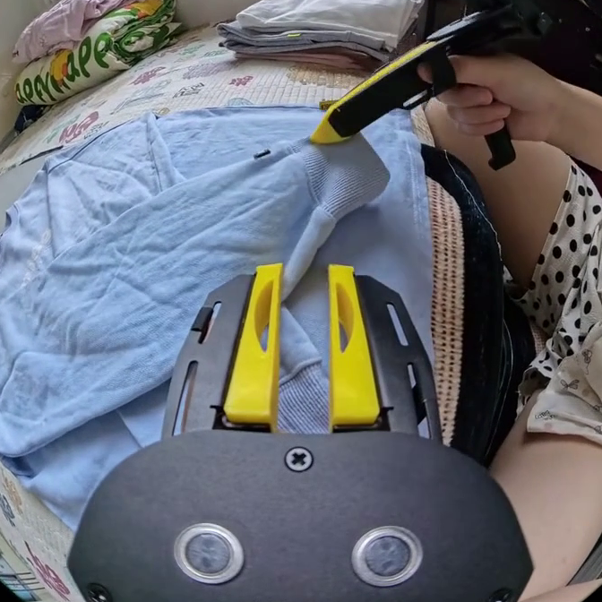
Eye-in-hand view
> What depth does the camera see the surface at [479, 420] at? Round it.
Approximately 26 centimetres.
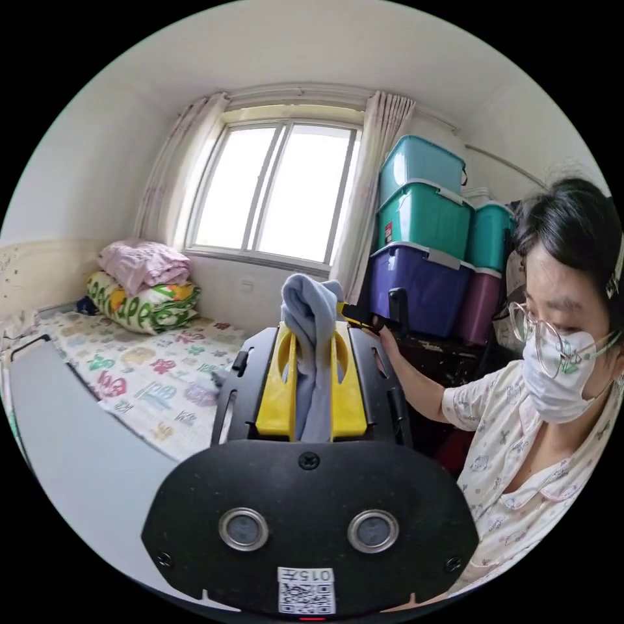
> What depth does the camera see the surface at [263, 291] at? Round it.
Approximately 203 centimetres.
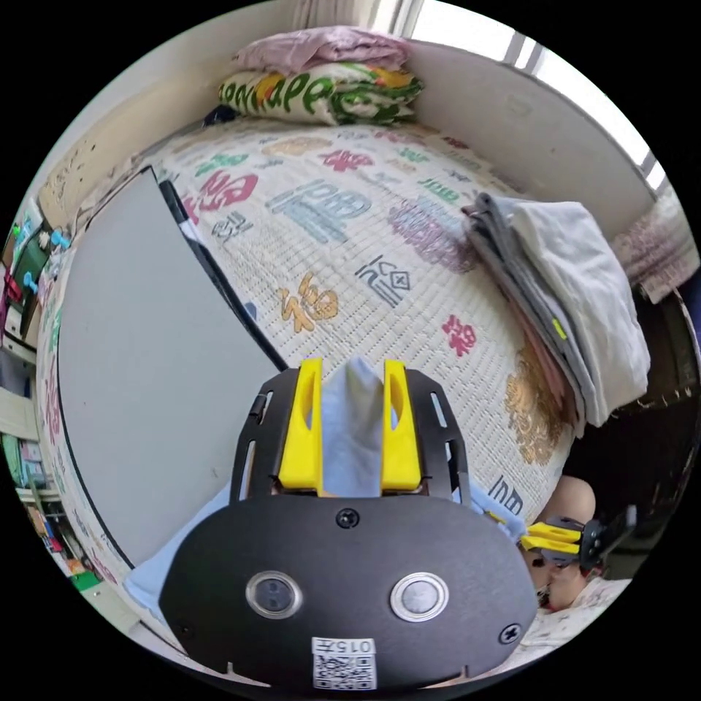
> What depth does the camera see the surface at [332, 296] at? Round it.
Approximately 34 centimetres.
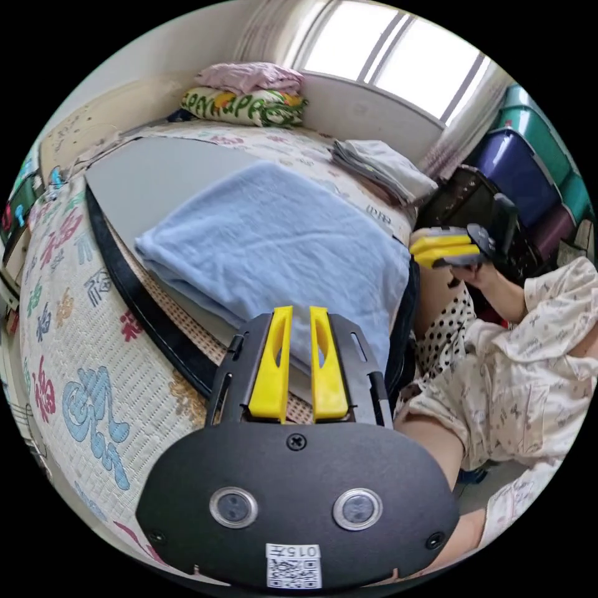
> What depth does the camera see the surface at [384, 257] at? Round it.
Approximately 42 centimetres.
